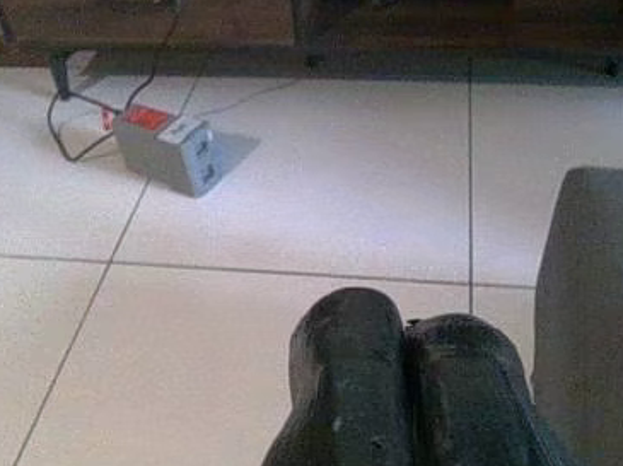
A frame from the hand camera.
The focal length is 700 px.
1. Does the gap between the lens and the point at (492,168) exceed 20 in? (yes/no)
Yes.
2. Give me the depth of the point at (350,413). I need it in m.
0.066 m.
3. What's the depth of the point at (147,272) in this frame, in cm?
108.2 cm.
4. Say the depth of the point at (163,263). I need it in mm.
1090 mm.
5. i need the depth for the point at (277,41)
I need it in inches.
47.7 in.
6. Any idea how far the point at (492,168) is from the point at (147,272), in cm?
59.1 cm.
